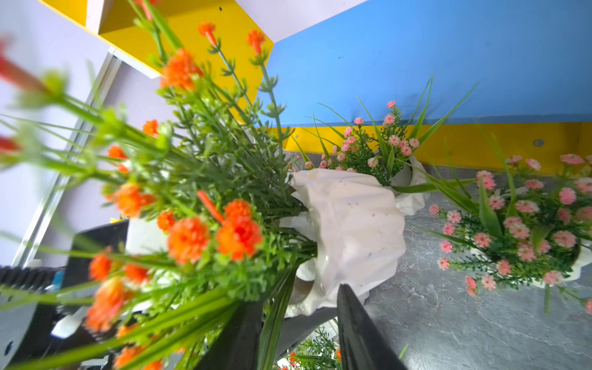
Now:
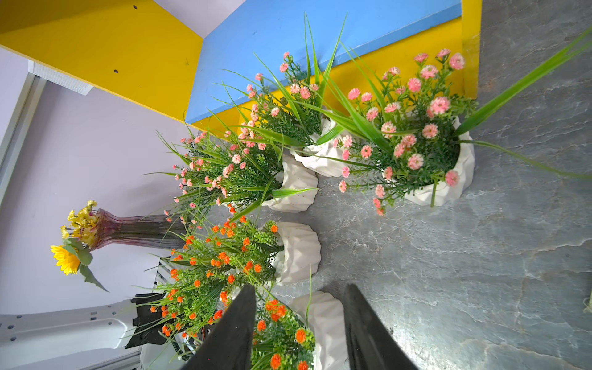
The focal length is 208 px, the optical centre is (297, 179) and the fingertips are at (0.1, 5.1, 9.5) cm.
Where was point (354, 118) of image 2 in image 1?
[481, 209]
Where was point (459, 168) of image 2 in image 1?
[575, 270]
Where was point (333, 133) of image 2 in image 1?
[420, 188]
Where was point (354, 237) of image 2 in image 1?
[411, 285]
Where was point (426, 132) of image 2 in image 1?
[558, 238]
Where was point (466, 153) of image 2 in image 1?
[588, 259]
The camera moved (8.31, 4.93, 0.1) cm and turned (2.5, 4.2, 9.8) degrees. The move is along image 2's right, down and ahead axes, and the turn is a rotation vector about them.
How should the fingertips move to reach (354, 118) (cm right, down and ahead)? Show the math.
Same point in image 1: (481, 209)
Lens distortion: small
Without the rotation = (481, 209) rotated by (-2.5, -4.2, -9.8) degrees = (459, 187)
Disparity in x = 459 - 354 = 105 px
Pixels from centre = 459 - 297 = 162 px
Depth = (focal length * move right - pixels from centre * move ahead) / disparity = (208 * 8.31 - 162 * 0.1) / 105 = (1728.48 - 16.2) / 105 = 1712.28 / 105 = 16.3 cm
Right of the camera ~ 4.5 cm
Down from the camera ~ -4.4 cm
From the fingertips = (right, down, depth) - fingertips = (4.5, -4.4, 16.3) - (0.1, 5.1, 9.5) = (4.4, -9.5, 6.8) cm
Between the fingers? no
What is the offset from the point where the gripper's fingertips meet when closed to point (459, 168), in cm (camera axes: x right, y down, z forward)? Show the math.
Same point in image 1: (575, 270)
Lens distortion: small
Without the rotation = (575, 270) rotated by (-2.5, -4.2, -9.8) degrees = (551, 228)
Disparity in x = 551 - 459 = 92 px
Pixels from centre = 551 - 297 = 254 px
Depth = (focal length * move right - pixels from centre * move ahead) / disparity = (208 * 8.31 - 254 * 0.1) / 92 = (1728.48 - 25.4) / 92 = 1703.08 / 92 = 18.5 cm
Right of the camera = (x - centre x) * depth / focal length = (459 - 297) * 18.5 / 208 = 14.4 cm
Down from the camera = (y - centre y) * depth / focal length = (168 - 179) * 18.5 / 208 = -1.0 cm
From the fingertips = (right, down, depth) - fingertips = (14.4, -1.0, 18.5) - (0.1, 5.1, 9.5) = (14.3, -6.1, 9.0) cm
Between the fingers? no
